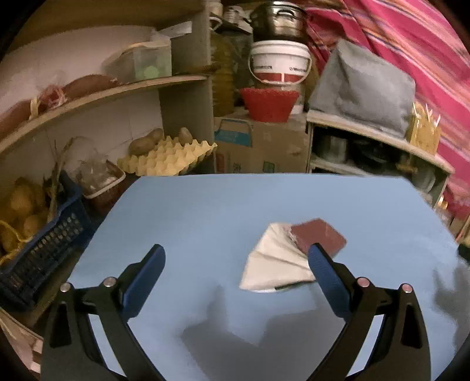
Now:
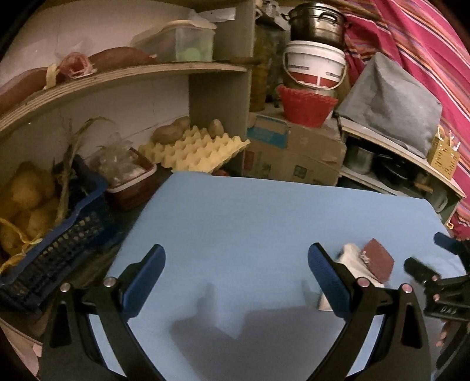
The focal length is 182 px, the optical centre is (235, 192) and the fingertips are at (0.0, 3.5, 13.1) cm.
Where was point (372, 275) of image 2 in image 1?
[302, 253]
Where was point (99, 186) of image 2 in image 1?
[76, 193]
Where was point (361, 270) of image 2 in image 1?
[288, 249]
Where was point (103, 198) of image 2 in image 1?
[80, 203]
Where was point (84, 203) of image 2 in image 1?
[64, 206]
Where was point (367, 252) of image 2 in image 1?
[293, 230]
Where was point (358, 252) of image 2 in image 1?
[286, 231]
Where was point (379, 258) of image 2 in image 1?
[320, 237]
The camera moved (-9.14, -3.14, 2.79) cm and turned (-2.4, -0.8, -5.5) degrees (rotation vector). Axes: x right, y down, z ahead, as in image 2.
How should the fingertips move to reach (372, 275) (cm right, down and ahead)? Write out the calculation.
Match in image 1: (302, 253)
Lens distortion: too large to triangulate
Depth ≈ 15.0 cm
Right of the camera ≈ 16.1 cm
Down from the camera ≈ 9.7 cm
From the fingertips = (right, down, depth) - fingertips = (16.1, 9.7, 15.0) - (0.0, 3.5, 13.1) = (16.1, 6.2, 1.9) cm
Between the fingers? no
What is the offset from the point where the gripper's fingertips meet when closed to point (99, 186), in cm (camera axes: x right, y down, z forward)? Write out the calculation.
Match in image 1: (76, 193)
Lens distortion: too large to triangulate
Depth ≈ 23.8 cm
Right of the camera ≈ -22.5 cm
Down from the camera ≈ -1.0 cm
From the fingertips = (right, down, depth) - fingertips = (-22.5, -1.0, 23.8) - (0.0, 3.5, 13.1) = (-22.5, -4.5, 10.7) cm
Between the fingers? no
